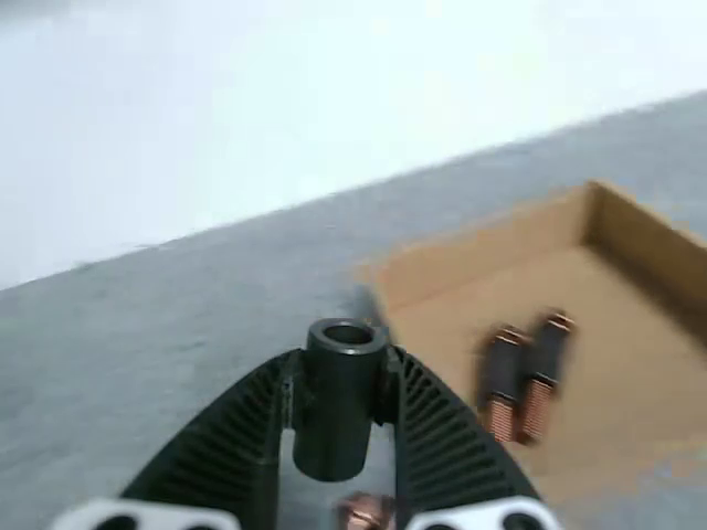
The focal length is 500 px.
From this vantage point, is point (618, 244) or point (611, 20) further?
point (611, 20)

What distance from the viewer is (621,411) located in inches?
8.78

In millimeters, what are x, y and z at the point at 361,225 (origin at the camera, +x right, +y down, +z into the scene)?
(-3, -33, 411)

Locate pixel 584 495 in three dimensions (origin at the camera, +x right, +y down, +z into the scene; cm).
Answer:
(8.1, 8.5, 18.5)

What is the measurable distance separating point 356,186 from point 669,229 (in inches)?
10.91

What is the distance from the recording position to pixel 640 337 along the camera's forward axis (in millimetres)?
252

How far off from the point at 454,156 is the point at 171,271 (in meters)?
0.274

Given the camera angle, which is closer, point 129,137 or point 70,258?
point 129,137

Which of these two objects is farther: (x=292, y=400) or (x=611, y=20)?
(x=611, y=20)

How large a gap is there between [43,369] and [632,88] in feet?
1.760

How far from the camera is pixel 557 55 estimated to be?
430mm

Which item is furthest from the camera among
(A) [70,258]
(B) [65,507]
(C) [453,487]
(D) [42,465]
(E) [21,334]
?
(A) [70,258]

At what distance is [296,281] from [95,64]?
0.759 ft

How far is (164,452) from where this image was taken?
0.085 meters

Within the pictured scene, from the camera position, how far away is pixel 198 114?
1.371ft

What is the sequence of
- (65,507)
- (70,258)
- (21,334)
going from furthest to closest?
1. (70,258)
2. (21,334)
3. (65,507)

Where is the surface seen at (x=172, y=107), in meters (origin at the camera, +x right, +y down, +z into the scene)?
(-0.159, -0.130, 0.413)

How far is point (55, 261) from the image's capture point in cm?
47.3

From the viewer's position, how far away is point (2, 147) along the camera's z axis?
0.412m

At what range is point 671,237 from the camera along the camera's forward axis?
25.2 centimetres

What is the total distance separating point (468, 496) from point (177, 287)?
14.39 inches

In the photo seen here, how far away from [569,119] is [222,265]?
338mm

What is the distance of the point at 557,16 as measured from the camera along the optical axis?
412 mm
